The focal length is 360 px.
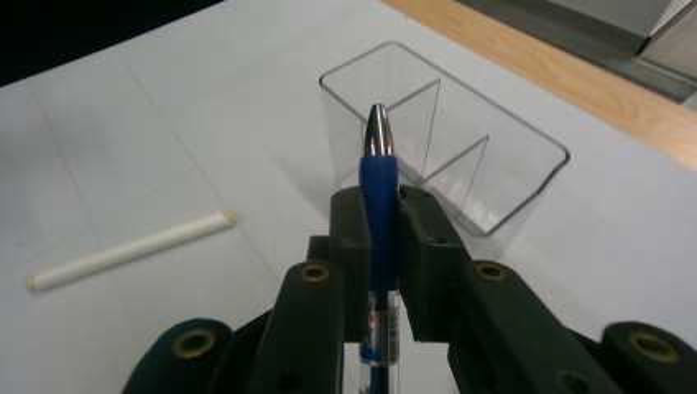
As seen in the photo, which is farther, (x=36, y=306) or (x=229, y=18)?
(x=229, y=18)

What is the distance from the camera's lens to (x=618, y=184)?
0.890ft

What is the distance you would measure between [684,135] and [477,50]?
212mm

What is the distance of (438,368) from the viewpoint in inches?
8.14

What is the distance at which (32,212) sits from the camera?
0.954ft

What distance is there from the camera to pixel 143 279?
252mm

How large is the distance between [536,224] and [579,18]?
1553 millimetres

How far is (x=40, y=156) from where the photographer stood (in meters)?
0.326

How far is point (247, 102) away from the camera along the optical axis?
1.162 feet

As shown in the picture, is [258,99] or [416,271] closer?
[416,271]

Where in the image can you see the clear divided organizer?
(447, 156)

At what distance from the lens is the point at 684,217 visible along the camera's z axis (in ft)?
0.829

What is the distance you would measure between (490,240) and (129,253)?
0.244m

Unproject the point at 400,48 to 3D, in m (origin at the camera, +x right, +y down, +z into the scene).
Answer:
(0.033, -0.092, 0.219)

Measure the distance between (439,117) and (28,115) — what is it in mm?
405

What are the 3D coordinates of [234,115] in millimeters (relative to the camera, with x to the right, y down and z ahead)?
(-109, -79, 344)

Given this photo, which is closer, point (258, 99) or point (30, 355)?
point (30, 355)

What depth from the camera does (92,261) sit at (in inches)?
10.00
